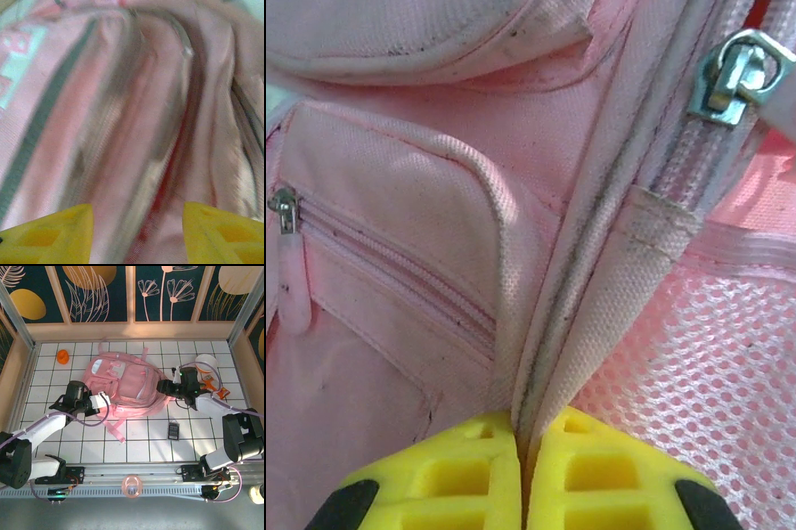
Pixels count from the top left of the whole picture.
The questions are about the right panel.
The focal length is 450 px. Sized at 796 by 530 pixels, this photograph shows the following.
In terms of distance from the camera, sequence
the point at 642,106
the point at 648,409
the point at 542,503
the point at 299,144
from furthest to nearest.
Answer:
the point at 299,144 > the point at 648,409 > the point at 642,106 > the point at 542,503

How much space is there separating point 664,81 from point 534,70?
44mm

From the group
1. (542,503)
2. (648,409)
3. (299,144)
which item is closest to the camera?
(542,503)

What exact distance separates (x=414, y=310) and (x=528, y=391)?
0.04 metres

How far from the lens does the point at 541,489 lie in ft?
0.20

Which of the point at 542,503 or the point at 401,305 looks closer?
the point at 542,503

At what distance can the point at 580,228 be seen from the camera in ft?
0.28

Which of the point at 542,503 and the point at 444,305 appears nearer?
the point at 542,503

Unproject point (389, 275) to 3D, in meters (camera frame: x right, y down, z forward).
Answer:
(-0.036, 0.003, 0.114)

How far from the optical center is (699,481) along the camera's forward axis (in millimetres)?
65

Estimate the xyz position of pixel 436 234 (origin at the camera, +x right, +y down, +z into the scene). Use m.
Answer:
(-0.022, -0.007, 0.106)

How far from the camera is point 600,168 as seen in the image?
0.08m

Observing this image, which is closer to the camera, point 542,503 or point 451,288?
point 542,503

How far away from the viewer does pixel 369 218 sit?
0.12 meters

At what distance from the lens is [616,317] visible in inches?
3.15

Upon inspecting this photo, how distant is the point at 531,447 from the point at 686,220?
0.05 m

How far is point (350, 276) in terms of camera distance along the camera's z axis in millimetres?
121

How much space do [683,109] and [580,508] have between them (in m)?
0.06

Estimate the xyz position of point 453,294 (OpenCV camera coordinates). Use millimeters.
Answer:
(-18, 7, 104)

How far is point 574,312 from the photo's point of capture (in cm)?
8.4

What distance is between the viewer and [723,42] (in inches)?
2.93

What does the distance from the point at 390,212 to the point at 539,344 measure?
0.176 ft

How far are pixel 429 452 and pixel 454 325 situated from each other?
0.118 feet
